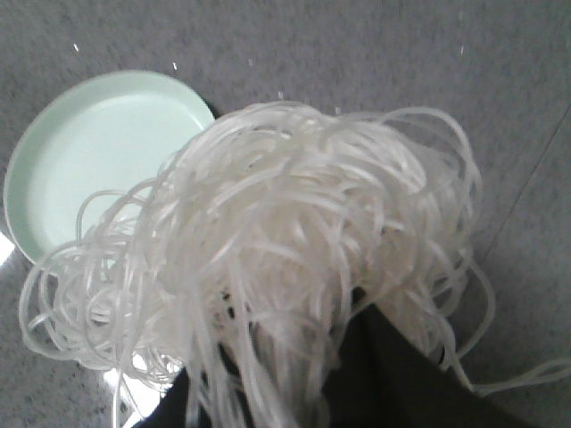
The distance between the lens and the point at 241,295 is 9.5 cm.
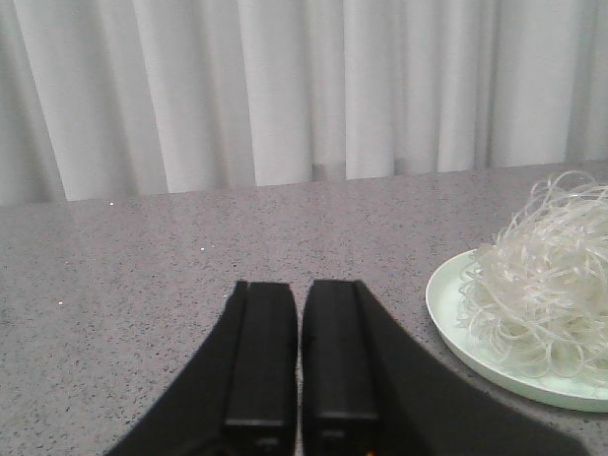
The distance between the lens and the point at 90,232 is 61.2 cm.
